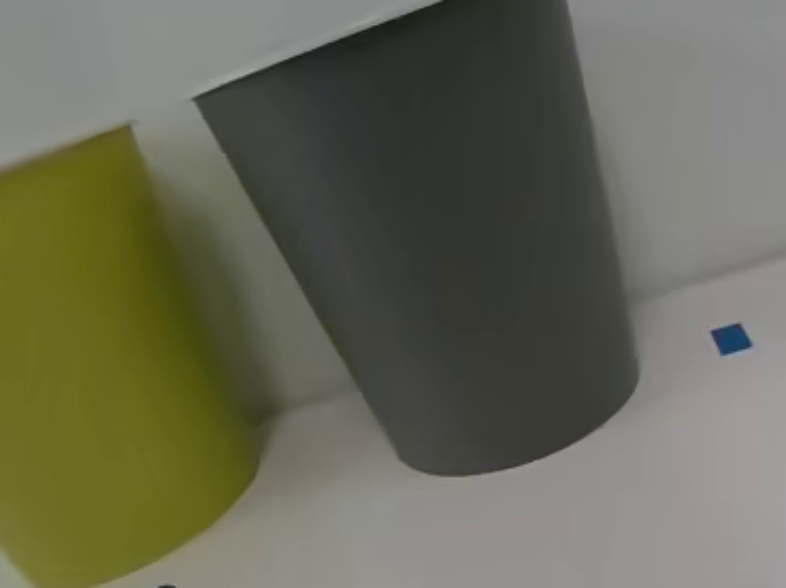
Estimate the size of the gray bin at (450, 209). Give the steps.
Actual span: about 22.3 cm
Edge pixels: (375, 26), (534, 456)
Span in pixels = sqrt((534 - 375)^2 + (456 - 26)^2) = 458 px
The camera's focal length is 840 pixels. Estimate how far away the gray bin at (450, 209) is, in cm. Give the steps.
Distance from the camera = focal length * actual span / span in pixels = 840 * 22.3 / 458 = 40.9 cm
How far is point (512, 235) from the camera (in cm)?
39.4
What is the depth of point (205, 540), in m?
0.483
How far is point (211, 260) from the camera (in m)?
0.586
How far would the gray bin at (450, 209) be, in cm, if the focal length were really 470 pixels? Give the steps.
Distance from the camera = focal length * actual span / span in pixels = 470 * 22.3 / 458 = 22.9 cm
